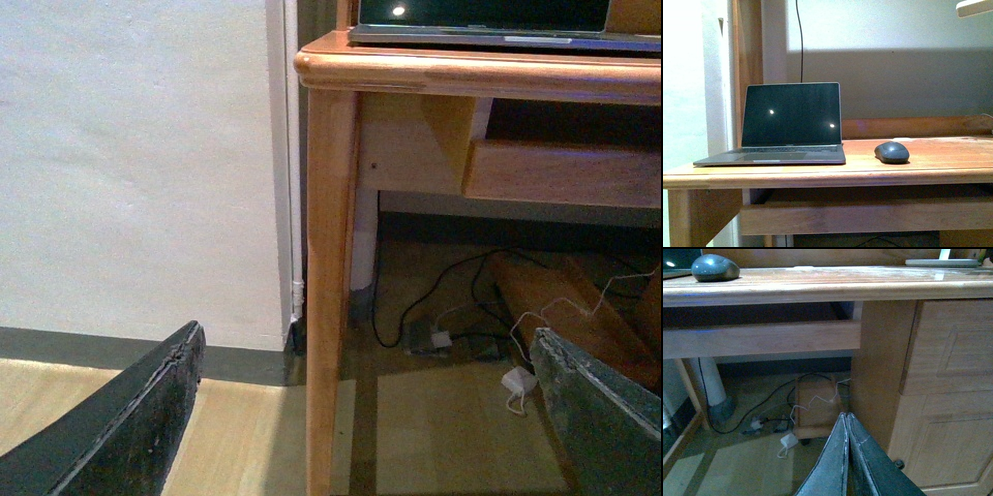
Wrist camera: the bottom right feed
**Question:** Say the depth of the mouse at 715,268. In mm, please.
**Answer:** The mouse at 715,268 sits about 333 mm away.

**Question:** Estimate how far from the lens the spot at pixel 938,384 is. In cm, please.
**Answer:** The depth is 43.6 cm.

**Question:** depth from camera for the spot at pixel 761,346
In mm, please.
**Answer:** About 341 mm.

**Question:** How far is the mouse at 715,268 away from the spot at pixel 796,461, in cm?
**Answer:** Close to 92.0 cm.

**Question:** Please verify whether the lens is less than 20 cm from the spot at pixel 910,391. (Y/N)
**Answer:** N

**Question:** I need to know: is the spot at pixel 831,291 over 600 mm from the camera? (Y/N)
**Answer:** N

